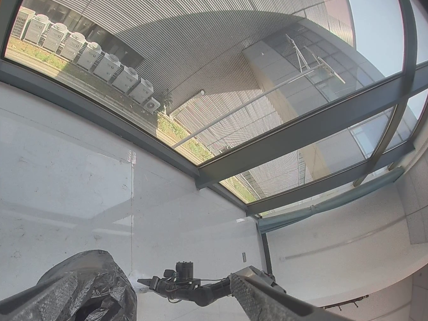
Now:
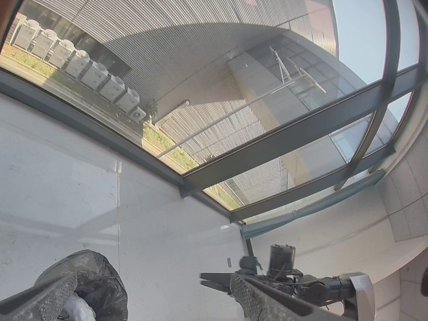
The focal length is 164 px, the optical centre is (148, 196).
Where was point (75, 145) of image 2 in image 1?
[87, 135]
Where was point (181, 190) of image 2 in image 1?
[197, 182]
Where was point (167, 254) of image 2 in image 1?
[181, 248]
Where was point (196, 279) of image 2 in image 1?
[210, 273]
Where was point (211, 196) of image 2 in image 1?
[227, 188]
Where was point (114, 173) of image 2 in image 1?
[128, 164]
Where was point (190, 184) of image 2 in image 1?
[206, 176]
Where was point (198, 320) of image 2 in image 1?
[210, 315]
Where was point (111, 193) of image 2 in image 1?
[124, 184]
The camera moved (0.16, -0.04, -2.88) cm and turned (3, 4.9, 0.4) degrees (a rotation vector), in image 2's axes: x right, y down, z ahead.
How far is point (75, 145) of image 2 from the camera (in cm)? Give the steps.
In image 1: (87, 135)
Lens distortion: too large to triangulate
Depth by eye: about 70.0 cm
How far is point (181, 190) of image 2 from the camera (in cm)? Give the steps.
In image 1: (197, 182)
Lens distortion: small
With the camera's turn undone = (197, 182) rotated by (-3, -4.9, -0.4) degrees = (182, 191)
Disparity in x = 182 - 181 = 1 px, too small to triangulate
Depth by eye: about 131.8 cm
